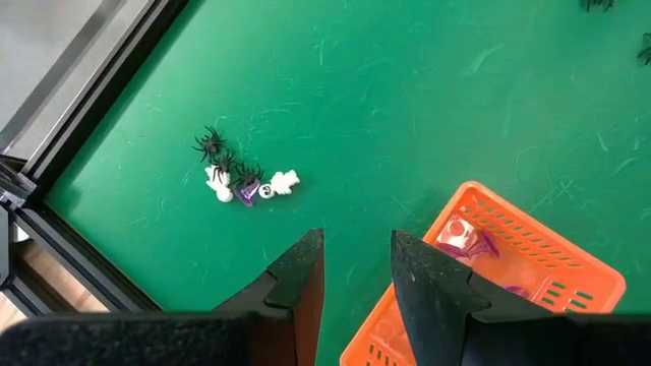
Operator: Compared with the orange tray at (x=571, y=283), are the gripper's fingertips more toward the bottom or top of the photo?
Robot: top
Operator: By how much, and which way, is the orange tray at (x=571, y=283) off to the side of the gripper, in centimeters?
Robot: right by 15.9 centimeters
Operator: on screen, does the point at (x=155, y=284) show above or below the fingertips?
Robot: below
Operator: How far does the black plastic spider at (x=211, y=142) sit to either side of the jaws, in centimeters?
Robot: left by 12.0 centimeters
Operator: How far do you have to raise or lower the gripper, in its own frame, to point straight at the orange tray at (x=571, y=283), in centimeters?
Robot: down by 8.6 centimeters
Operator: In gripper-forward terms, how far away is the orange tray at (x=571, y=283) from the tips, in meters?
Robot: 0.094 meters
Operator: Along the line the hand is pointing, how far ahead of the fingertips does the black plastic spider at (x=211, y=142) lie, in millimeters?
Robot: 205 millimeters
